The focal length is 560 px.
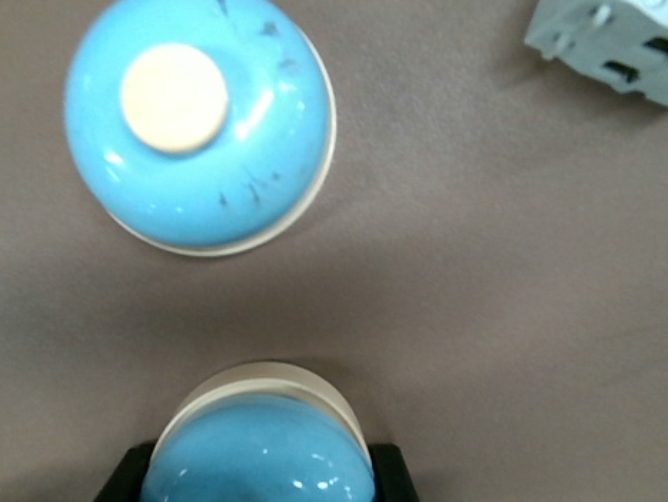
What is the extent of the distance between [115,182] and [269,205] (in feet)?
0.104

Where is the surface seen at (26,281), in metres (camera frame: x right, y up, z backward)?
(-0.082, -0.008, -0.142)

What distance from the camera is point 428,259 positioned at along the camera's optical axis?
147 millimetres

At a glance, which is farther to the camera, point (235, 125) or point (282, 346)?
point (282, 346)

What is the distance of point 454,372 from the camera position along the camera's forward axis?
0.150 meters

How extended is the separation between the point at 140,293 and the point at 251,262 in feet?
0.100

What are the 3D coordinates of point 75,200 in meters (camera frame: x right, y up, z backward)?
(-0.068, 0.013, -0.141)

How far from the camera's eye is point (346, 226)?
146mm

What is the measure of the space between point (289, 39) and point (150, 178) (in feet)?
0.130

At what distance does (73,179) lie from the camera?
0.141 m

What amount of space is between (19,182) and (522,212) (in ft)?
0.433

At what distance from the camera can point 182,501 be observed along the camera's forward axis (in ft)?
0.376

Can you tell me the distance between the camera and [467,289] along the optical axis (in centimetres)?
14.8

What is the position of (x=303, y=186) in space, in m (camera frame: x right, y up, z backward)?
(-0.007, 0.014, -0.121)

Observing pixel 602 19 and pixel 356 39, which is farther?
pixel 356 39

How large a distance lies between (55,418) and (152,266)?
0.050 m

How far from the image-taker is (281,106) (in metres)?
0.109

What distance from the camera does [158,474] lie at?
120mm

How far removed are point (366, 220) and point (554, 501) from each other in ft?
0.306

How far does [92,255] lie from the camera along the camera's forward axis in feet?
0.468
